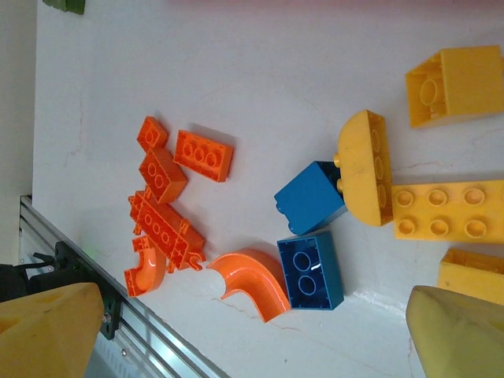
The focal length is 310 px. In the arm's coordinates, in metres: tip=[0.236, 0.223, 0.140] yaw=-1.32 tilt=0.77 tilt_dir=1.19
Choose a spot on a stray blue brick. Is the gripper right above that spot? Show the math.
Stray blue brick: at (312, 276)
Going straight down, the gripper lands at: (379, 235)
Error right in the picture ~ -0.037 m
Error up in the picture ~ -0.028 m
Picture right, in the arm's axes = (cos(yaw), sin(yaw)) = (cos(-1.32), sin(-1.32)) = (0.248, -0.969)
Picture up, in the arm's axes = (-sin(yaw), cos(yaw)) = (0.969, 0.248)
Move = error right * picture right + error up * picture up = -0.037 * (0.248, -0.969) + (-0.028) * (0.969, 0.248) = (-0.036, 0.029) m
Target = tip + move = (0.236, 0.223) + (-0.036, 0.029) = (0.200, 0.252) m
Distance to move = sqrt((-0.036)**2 + 0.029**2) = 0.046 m
Lined up (within 0.02 m)? 0.046 >= 0.02, so no
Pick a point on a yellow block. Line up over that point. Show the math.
Yellow block: at (455, 87)
Going straight down, the gripper lands at: (379, 235)
Error right in the picture ~ 0.041 m
Error up in the picture ~ 0.079 m
Picture right, in the arm's axes = (cos(yaw), sin(yaw)) = (cos(-1.32), sin(-1.32)) = (0.248, -0.969)
Picture up, in the arm's axes = (-sin(yaw), cos(yaw)) = (0.969, 0.248)
Move = error right * picture right + error up * picture up = 0.041 * (0.248, -0.969) + 0.079 * (0.969, 0.248) = (0.087, -0.020) m
Target = tip + move = (0.236, 0.223) + (0.087, -0.020) = (0.323, 0.203) m
Distance to move = sqrt(0.087**2 + (-0.020)**2) = 0.089 m
Lined up before moving (within 0.02 m)? 0.089 >= 0.02, so no
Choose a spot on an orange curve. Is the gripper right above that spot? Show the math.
Orange curve: at (250, 272)
Going straight down, the gripper lands at: (379, 235)
Error right in the picture ~ -0.096 m
Error up in the picture ~ -0.040 m
Picture right, in the arm's axes = (cos(yaw), sin(yaw)) = (cos(-1.32), sin(-1.32)) = (0.248, -0.969)
Picture up, in the arm's axes = (-sin(yaw), cos(yaw)) = (0.969, 0.248)
Move = error right * picture right + error up * picture up = -0.096 * (0.248, -0.969) + (-0.040) * (0.969, 0.248) = (-0.063, 0.083) m
Target = tip + move = (0.236, 0.223) + (-0.063, 0.083) = (0.173, 0.306) m
Distance to move = sqrt((-0.063)**2 + 0.083**2) = 0.104 m
Lined up (within 0.02 m)? 0.104 >= 0.02, so no
